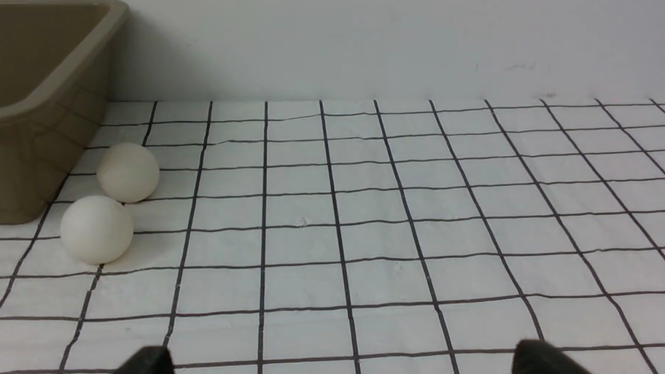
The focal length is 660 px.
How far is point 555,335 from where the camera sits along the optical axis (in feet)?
1.120

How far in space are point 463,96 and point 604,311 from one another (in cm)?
27.5

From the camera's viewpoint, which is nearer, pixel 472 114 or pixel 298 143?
pixel 298 143

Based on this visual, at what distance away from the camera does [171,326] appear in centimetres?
34.5

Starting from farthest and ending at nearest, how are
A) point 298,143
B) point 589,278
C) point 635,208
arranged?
point 298,143 → point 635,208 → point 589,278

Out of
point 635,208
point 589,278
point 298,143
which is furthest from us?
point 298,143

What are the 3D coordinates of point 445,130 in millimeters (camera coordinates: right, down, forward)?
(92, -46, 541)

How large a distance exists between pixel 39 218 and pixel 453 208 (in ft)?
0.894

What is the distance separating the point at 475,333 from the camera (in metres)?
0.342

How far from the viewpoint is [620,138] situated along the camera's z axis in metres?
0.530

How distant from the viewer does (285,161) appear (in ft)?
1.628

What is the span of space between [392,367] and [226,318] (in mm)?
92

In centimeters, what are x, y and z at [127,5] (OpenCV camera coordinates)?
(-16.2, -14.3, 52.9)

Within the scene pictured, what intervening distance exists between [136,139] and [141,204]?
0.322ft

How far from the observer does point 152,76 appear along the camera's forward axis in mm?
575

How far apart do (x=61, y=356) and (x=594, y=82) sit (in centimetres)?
47.8

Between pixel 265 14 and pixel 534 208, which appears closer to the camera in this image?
pixel 534 208

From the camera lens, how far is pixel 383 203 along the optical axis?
449 millimetres

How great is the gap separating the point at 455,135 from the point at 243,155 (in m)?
0.169

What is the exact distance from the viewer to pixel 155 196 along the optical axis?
1.484ft

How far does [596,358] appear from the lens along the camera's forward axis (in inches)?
12.93

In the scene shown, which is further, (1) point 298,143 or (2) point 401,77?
(2) point 401,77

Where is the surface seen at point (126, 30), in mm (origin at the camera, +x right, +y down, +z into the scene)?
(-170, -129, 553)
